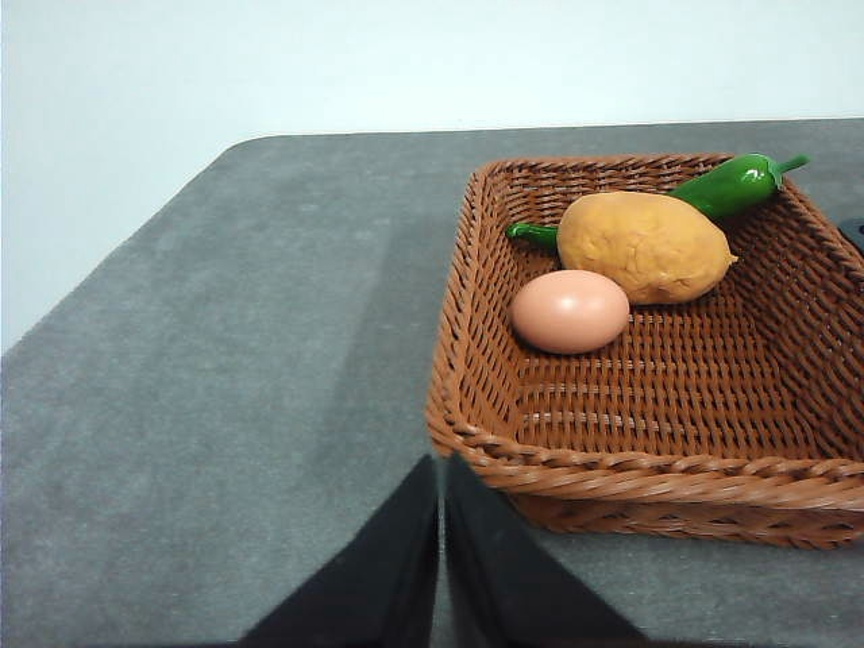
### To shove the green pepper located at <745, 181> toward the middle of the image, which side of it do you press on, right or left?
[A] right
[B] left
[A]

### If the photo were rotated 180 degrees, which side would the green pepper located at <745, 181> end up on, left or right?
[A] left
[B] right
[A]

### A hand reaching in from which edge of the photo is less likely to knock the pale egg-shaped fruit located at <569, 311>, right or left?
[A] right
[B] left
[B]

